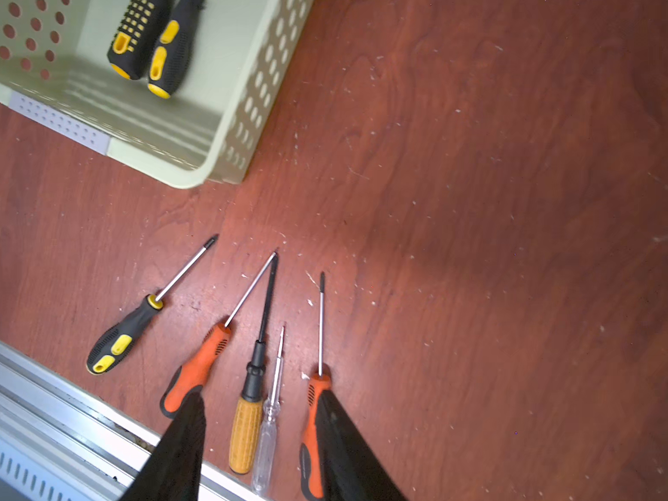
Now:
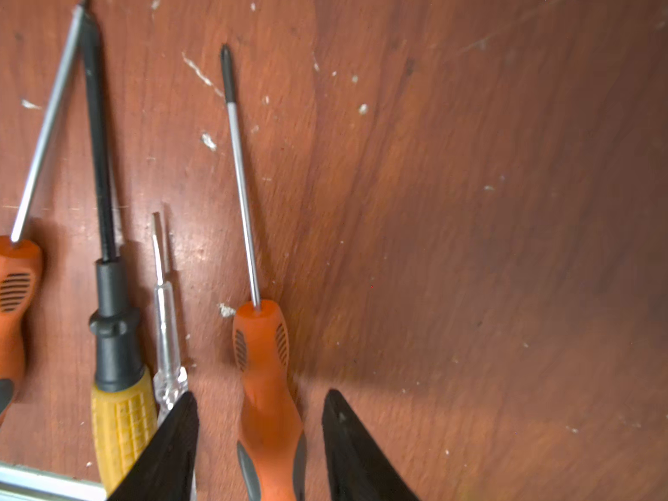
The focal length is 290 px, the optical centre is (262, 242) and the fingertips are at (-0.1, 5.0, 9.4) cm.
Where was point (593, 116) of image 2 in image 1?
[467, 325]
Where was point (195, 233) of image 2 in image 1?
[297, 337]
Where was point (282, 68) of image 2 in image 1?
[343, 283]
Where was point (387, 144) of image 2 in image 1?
[382, 318]
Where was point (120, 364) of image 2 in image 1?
[255, 389]
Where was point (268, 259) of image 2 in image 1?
[327, 355]
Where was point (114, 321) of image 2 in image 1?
[258, 368]
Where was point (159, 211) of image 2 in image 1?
[283, 324]
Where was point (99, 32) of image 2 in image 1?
[277, 259]
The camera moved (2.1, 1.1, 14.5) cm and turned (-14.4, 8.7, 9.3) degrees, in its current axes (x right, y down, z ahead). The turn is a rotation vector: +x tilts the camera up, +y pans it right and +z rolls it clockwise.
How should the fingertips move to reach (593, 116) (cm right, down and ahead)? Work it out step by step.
Same point in image 1: (467, 325)
Lens distortion: small
With the camera's turn undone = (467, 325) rotated by (14.4, -8.7, -9.3) degrees = (407, 220)
Disparity in x = 407 − 593 = -186 px
Pixels from centre = 407 − 262 = 145 px
Depth = (focal length × move right − pixels from centre × move ahead) ÷ disparity = (290 × 2.1 − 145 × 14.5) ÷ (-186) = (609 − 2102.5) ÷ (-186) = -1493.5 ÷ (-186) = 8.0 cm
Right of the camera ≈ 9.2 cm
Down from the camera ≈ -3.2 cm
From the fingertips = (right, down, depth) − fingertips = (9.2, -3.2, 8.0) − (-0.1, 5.0, 9.4) = (9.3, -8.2, -1.4) cm
Would closing now pinch that exact spot? no
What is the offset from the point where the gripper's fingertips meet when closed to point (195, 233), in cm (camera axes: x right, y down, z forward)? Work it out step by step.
Same point in image 1: (297, 337)
Lens distortion: small
With the camera's turn undone = (297, 337) rotated by (14.4, -8.7, -9.3) degrees = (260, 258)
Disparity in x = 260 − 195 = 65 px
Pixels from centre = 260 − 262 = -2 px
Depth = (focal length × move right − pixels from centre × move ahead) ÷ disparity = (290 × 2.1 − (-2) × 14.5) ÷ 65 = (609 − (-29)) ÷ 65 = 638 ÷ 65 = 9.8 cm
Right of the camera = (x − centre x) × depth ÷ focal length = (195 − 262) × 9.8 ÷ 290 = -2.3 cm
Down from the camera = (y − centre y) × depth ÷ focal length = (233 − 242) × 9.8 ÷ 290 = -0.3 cm
From the fingertips = (right, down, depth) − fingertips = (-2.3, -0.3, 9.8) − (-0.1, 5.0, 9.4) = (-2.2, -5.3, 0.4) cm
Would closing now pinch that exact spot? no
